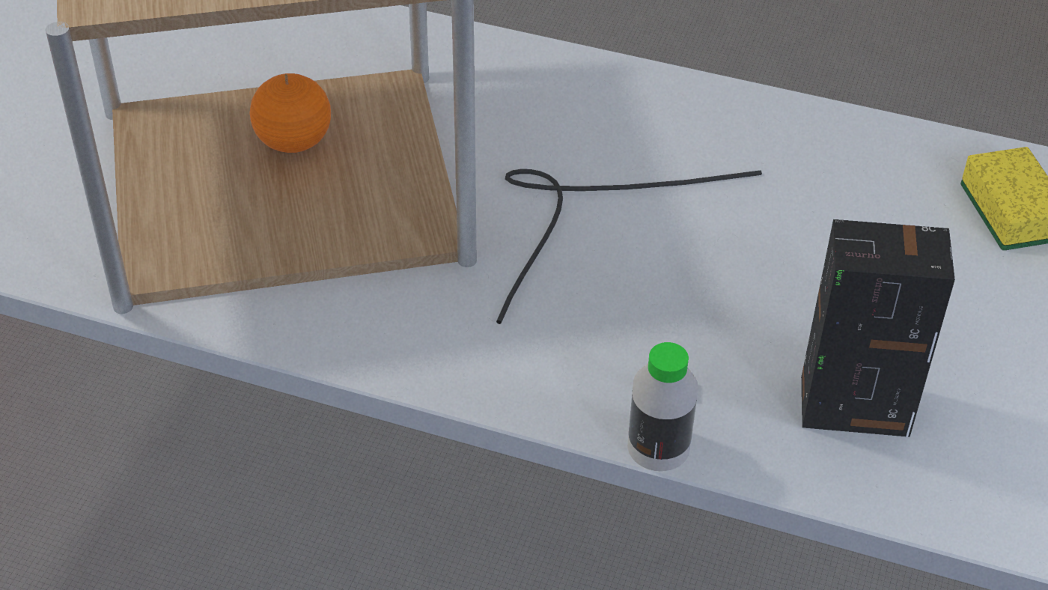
distance from camera to the box located at x=875, y=326: 1.23 meters
camera range to point x=998, y=219: 1.47 meters
the bottle located at x=662, y=409 → the box located at x=875, y=326 length: 0.17 meters
